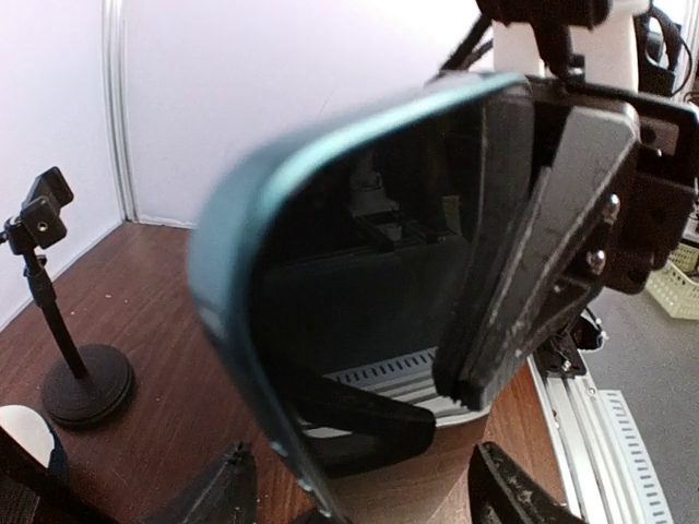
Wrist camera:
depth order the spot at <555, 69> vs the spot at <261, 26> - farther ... The spot at <261, 26>.
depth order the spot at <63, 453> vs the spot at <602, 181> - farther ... The spot at <63, 453>.
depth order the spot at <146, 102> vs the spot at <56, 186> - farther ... The spot at <146, 102>.
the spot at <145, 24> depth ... 48.6cm.
